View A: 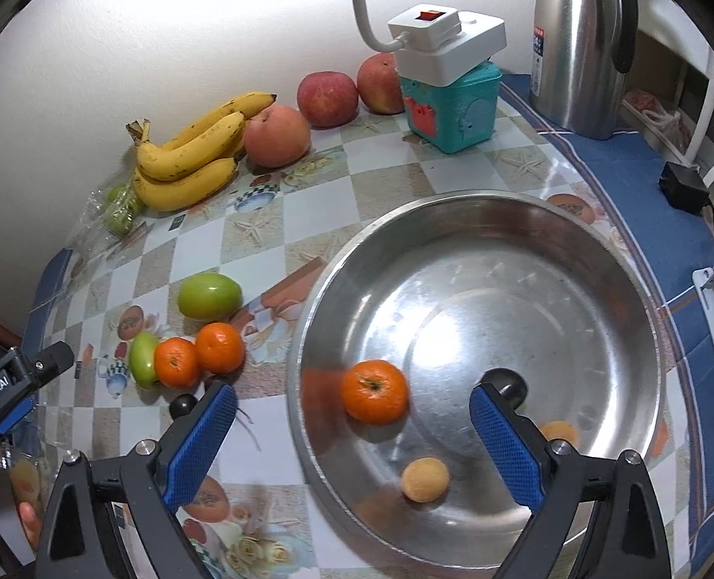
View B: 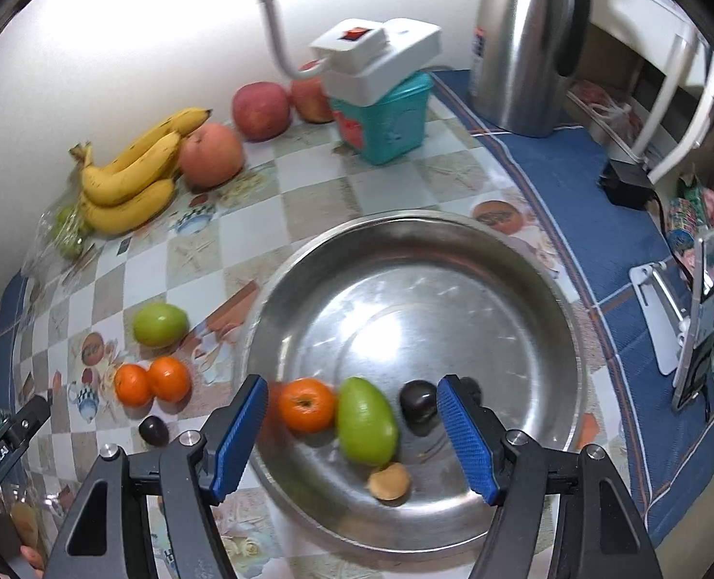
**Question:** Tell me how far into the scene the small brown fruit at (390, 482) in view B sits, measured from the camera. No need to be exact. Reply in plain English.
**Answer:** Depth: 6 inches.

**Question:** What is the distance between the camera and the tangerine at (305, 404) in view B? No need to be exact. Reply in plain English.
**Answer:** The camera is 7 inches from the tangerine at (305, 404) in view B.

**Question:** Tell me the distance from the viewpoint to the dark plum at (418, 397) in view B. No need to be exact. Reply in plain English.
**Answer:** 7 inches from the camera.

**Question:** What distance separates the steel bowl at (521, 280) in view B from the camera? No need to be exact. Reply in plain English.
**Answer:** Close to 8 inches.

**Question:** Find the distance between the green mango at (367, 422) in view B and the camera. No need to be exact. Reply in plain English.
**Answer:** The depth is 6 inches.

